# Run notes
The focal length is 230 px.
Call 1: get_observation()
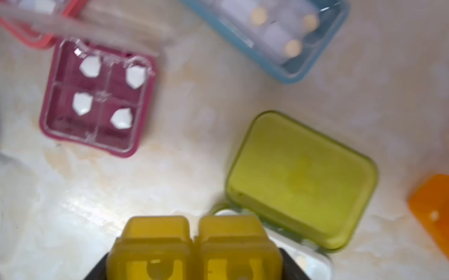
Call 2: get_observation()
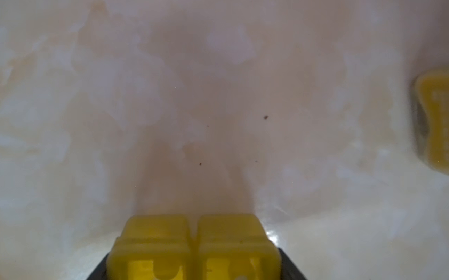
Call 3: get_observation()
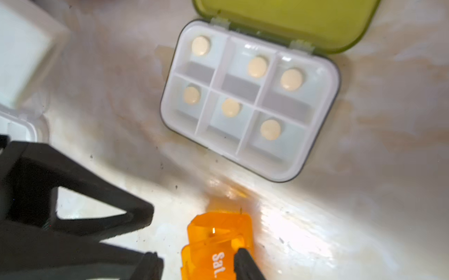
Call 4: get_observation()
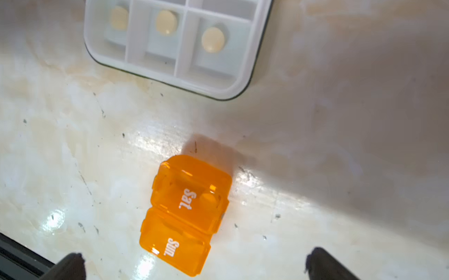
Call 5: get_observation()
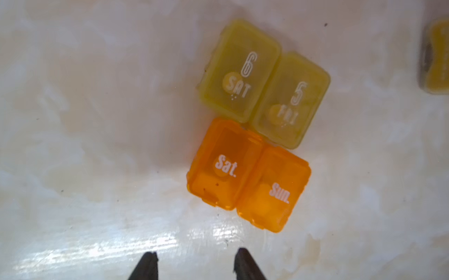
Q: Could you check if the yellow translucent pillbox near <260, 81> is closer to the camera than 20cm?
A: Yes
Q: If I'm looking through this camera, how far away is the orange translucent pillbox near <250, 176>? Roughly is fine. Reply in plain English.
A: Seen from the camera, the orange translucent pillbox near <250, 176> lies at a depth of 13cm.
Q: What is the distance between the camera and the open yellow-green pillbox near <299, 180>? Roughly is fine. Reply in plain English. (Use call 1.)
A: Relative to the camera, the open yellow-green pillbox near <299, 180> sits at a depth of 19cm.
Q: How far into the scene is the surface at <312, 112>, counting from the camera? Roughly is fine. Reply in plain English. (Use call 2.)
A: From where the picture was taken, the surface at <312, 112> is about 11cm away.
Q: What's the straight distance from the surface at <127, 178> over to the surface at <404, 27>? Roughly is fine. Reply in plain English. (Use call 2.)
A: The straight-line distance between the surface at <127, 178> and the surface at <404, 27> is 14cm.
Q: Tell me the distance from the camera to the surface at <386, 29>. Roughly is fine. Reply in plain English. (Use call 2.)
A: The z-distance from the camera to the surface at <386, 29> is 11cm.
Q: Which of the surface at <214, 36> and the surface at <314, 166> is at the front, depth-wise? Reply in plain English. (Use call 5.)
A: From the camera's viewpoint, the closer of the surface at <214, 36> and the surface at <314, 166> is the surface at <214, 36>.
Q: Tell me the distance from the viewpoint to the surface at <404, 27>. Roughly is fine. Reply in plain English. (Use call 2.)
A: Relative to the camera, the surface at <404, 27> sits at a depth of 11cm.
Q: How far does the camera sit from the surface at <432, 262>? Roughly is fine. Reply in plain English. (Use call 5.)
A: In camera coordinates, the surface at <432, 262> has a depth of 19cm.
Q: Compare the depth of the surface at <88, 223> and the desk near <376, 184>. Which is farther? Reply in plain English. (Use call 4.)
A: Of the surface at <88, 223> and the desk near <376, 184>, the more distant from the viewpoint is the surface at <88, 223>.
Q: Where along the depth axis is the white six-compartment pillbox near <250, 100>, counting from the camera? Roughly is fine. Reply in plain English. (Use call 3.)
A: The photo places the white six-compartment pillbox near <250, 100> at a depth of 15cm.
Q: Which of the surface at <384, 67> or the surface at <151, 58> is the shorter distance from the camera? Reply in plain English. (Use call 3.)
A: Of the surface at <384, 67> and the surface at <151, 58>, nearest the camera position is the surface at <384, 67>.
